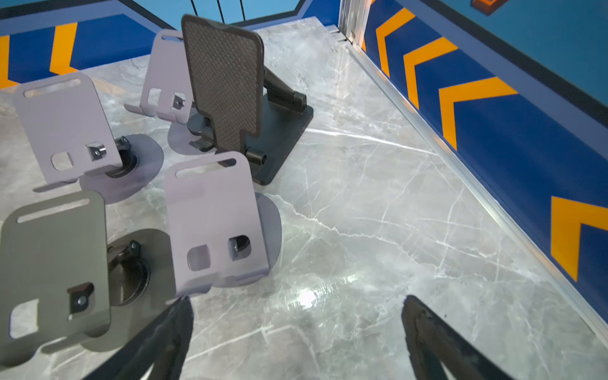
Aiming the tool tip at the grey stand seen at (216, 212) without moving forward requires 6 cm left and 1 cm up.
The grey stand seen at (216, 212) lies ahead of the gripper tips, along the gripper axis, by 6 cm.
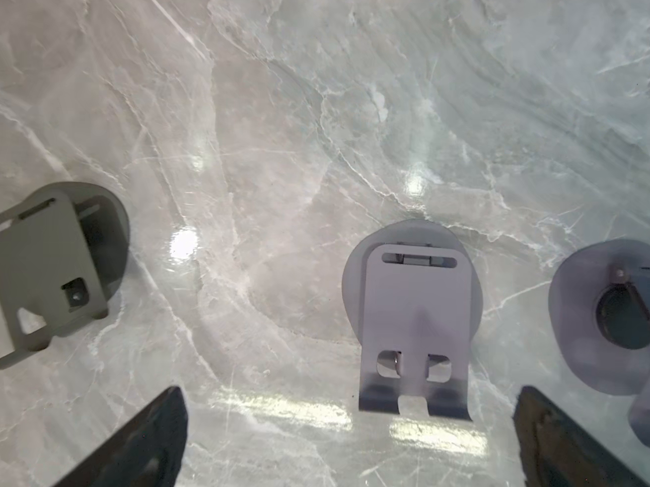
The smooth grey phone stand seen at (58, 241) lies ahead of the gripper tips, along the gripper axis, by 11 cm.
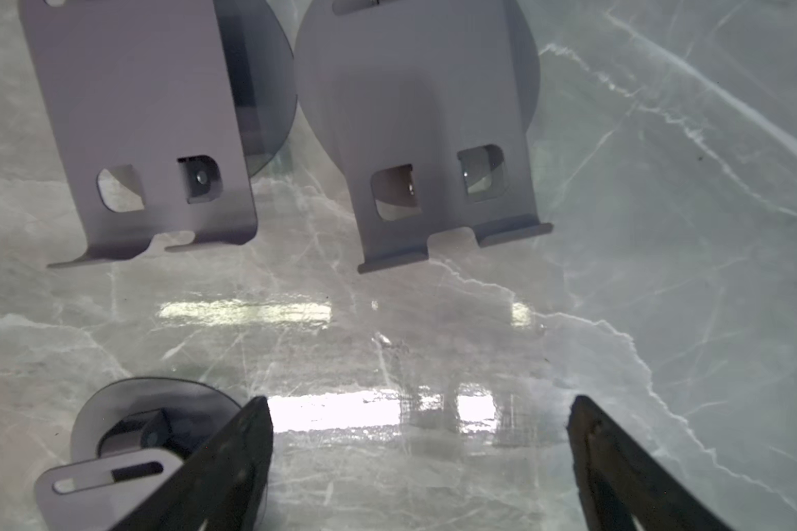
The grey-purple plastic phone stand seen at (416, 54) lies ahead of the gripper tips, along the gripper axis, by 6 cm.
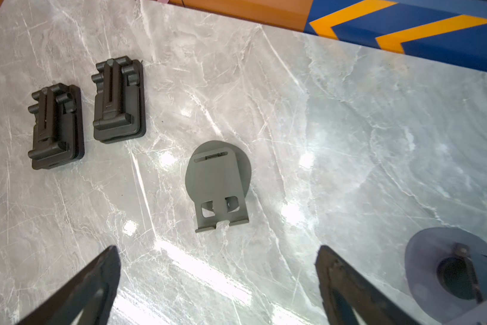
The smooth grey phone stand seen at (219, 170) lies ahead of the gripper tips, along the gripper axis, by 14 cm.
